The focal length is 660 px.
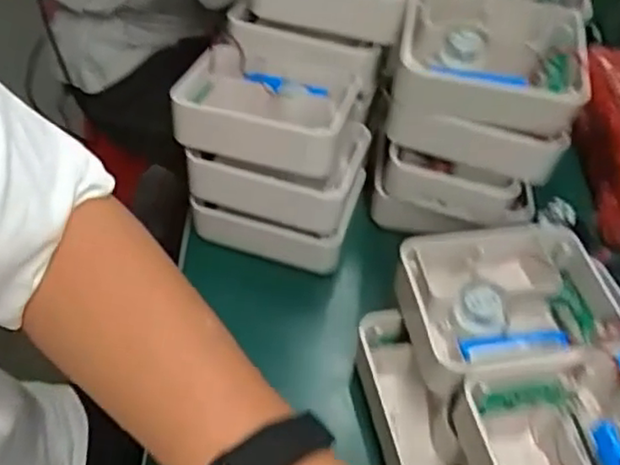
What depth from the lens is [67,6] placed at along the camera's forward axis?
33.97 inches

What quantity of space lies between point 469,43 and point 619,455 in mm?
277

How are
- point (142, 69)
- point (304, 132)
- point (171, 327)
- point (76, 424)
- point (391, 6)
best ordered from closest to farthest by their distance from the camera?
point (171, 327), point (304, 132), point (391, 6), point (76, 424), point (142, 69)

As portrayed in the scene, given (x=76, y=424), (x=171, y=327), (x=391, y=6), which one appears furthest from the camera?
(x=76, y=424)

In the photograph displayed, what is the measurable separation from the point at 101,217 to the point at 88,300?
52 mm

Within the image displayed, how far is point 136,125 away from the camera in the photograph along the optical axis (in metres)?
0.931

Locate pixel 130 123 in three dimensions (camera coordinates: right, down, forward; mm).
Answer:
(-264, -160, 932)

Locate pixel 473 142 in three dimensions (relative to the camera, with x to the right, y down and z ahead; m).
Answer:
(0.119, -0.067, 0.487)

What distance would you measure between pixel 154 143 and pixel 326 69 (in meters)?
0.502

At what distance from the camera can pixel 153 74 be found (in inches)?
34.52

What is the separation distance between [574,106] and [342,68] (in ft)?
0.568

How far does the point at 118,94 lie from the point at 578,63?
645mm

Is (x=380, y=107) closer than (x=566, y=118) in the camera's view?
No

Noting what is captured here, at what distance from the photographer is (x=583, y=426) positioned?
0.416 m

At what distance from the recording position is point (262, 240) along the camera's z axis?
0.528 meters

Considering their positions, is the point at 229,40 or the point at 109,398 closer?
the point at 109,398

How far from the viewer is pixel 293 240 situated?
51.8cm

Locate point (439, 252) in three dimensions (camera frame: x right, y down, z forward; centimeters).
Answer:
(8.8, 1.3, 46.7)

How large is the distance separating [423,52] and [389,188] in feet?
0.368

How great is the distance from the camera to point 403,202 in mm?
545

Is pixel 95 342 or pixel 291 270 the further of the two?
pixel 291 270

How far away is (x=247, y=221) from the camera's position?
519 millimetres

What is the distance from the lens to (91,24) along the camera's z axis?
0.877 metres
